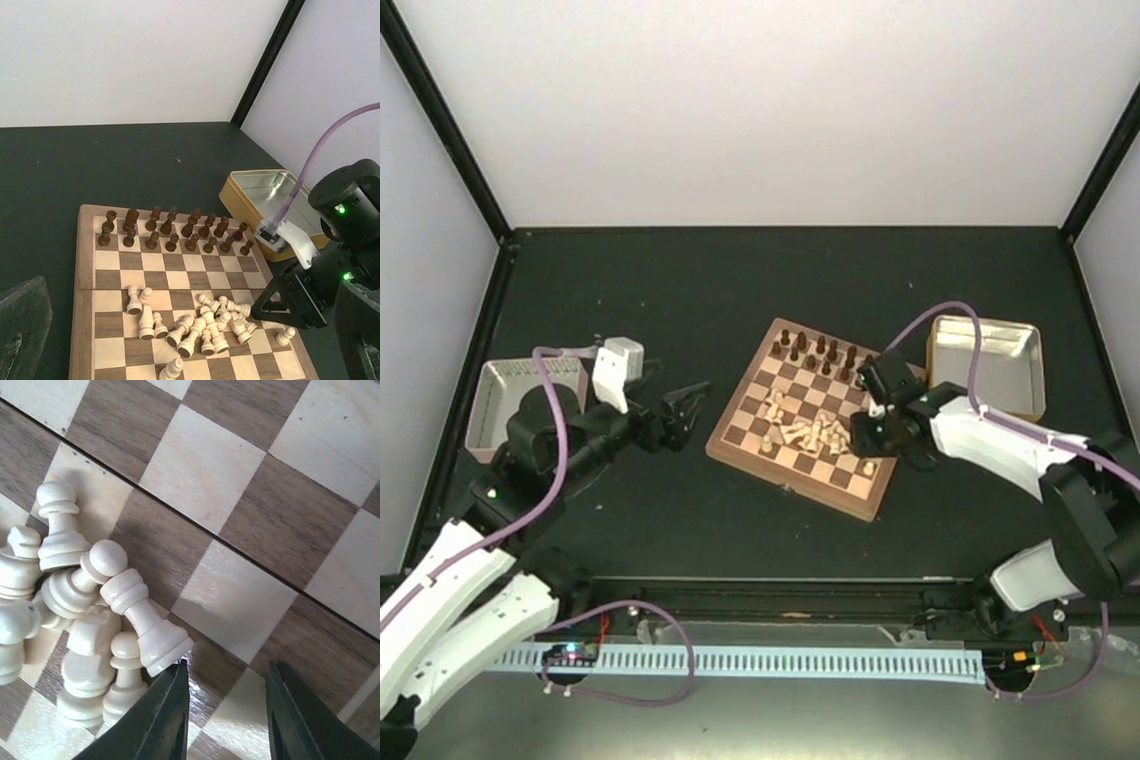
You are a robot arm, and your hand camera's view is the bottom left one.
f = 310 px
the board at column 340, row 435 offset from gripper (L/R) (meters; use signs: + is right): 0.030
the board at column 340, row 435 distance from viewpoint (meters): 0.085
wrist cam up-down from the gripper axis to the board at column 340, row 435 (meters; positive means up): 0.068
